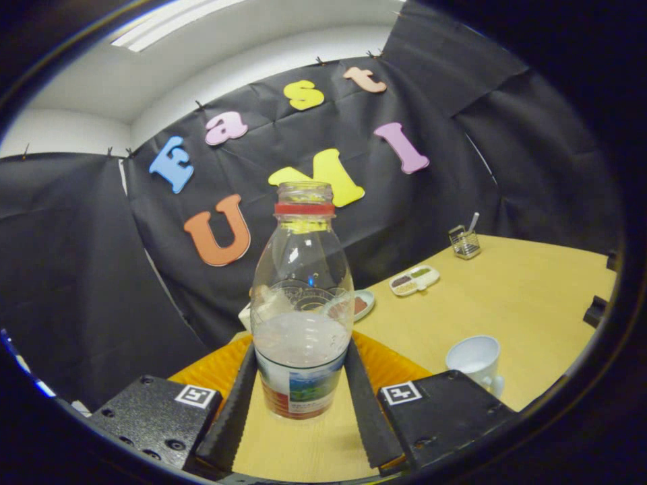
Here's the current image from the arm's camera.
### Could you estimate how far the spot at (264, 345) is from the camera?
3.9 in

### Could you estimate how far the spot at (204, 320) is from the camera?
34.1 in

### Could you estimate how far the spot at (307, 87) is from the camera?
36.7 in

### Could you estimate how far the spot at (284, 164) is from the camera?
35.8 in

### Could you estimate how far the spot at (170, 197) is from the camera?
35.0 in

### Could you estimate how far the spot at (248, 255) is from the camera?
34.2 in

